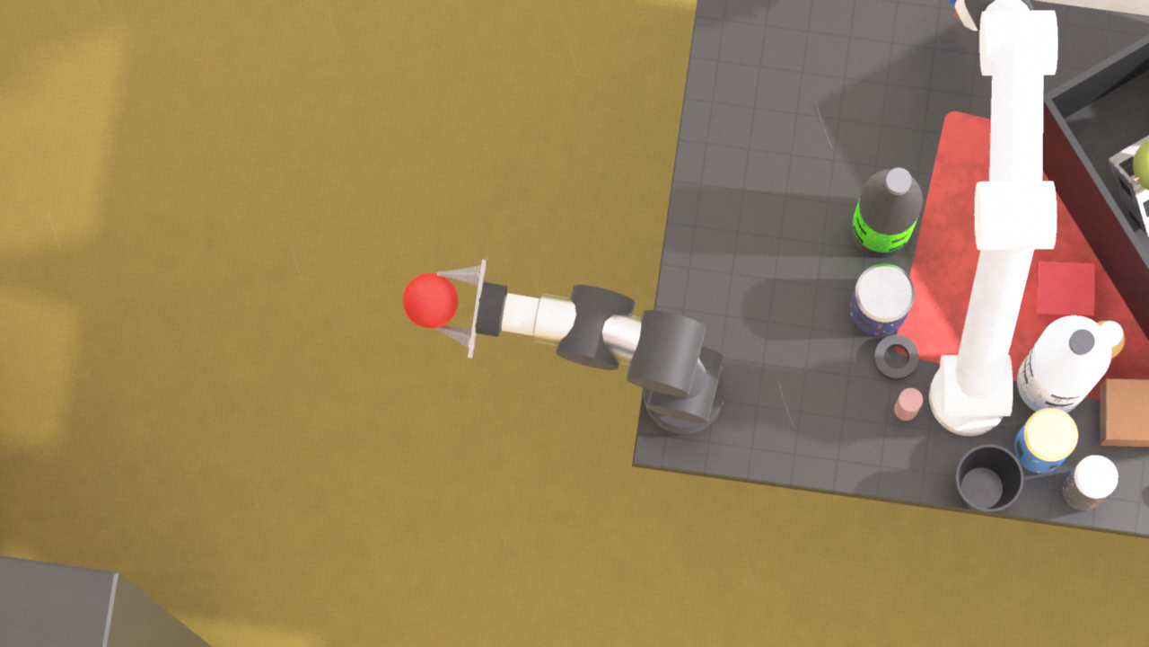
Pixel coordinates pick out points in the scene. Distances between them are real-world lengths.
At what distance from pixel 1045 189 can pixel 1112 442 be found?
0.632 meters

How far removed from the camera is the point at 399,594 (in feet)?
17.307

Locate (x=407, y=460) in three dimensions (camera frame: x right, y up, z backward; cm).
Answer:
(-24.0, -19.6, -530.8)

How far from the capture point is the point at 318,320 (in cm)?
534.3

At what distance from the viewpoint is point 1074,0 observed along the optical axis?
525.6 centimetres

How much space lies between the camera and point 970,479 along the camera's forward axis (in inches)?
184.14

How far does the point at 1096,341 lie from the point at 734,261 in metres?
0.525

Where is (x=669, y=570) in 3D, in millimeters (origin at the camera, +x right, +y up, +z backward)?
(135, -351, -5278)

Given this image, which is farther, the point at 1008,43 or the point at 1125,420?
the point at 1125,420

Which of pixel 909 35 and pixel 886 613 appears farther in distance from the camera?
pixel 886 613

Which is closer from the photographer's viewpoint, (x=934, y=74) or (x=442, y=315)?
(x=442, y=315)

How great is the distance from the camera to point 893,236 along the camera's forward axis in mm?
4593

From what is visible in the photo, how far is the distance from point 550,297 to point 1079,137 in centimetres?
76.4

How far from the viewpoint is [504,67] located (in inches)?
212.77

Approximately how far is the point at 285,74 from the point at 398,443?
56.9cm

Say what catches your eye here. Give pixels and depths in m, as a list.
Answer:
- bottle [886, 213]: 4.521 m

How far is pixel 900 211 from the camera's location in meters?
4.517

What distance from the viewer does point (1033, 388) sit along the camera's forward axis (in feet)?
15.065
